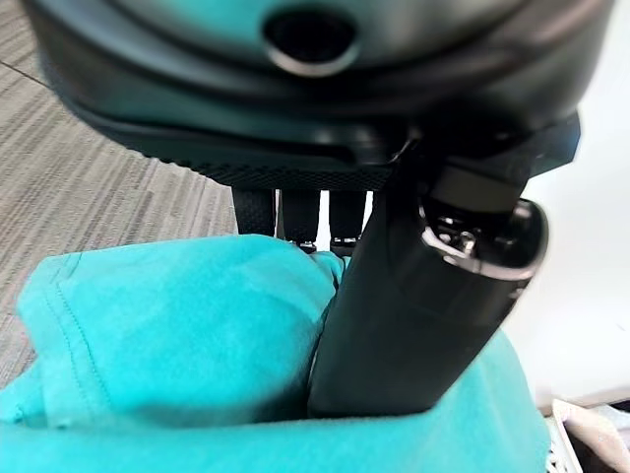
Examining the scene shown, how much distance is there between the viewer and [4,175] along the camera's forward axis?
57.0 centimetres

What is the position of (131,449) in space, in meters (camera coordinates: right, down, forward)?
(-0.042, 0.043, 0.064)

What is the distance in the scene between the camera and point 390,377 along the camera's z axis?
7.0cm

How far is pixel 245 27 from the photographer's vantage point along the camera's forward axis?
4.1 cm

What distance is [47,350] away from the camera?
2.84 inches

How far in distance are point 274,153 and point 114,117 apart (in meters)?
0.03

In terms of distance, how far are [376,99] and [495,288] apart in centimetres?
3.9

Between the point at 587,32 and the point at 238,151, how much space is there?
6.0cm

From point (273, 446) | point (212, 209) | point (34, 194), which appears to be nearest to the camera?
point (273, 446)

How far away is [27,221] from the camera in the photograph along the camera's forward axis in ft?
1.83

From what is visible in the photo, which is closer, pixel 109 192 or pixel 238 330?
pixel 238 330

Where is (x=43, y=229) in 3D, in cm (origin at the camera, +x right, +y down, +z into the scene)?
(-54.4, -3.6, 56.8)

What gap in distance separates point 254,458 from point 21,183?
0.80m

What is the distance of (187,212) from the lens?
2.550ft

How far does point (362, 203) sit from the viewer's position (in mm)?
123

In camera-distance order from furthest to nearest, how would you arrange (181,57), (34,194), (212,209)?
(212,209) > (34,194) > (181,57)

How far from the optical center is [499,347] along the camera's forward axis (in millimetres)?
107

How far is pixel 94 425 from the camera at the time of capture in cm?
6.7

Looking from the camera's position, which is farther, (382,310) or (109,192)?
(109,192)

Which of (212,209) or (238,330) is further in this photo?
(212,209)

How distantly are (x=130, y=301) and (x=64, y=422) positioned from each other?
0.03 metres

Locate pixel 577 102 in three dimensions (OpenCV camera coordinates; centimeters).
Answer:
(4.5, -2.6, 5.4)

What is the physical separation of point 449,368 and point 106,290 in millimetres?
88
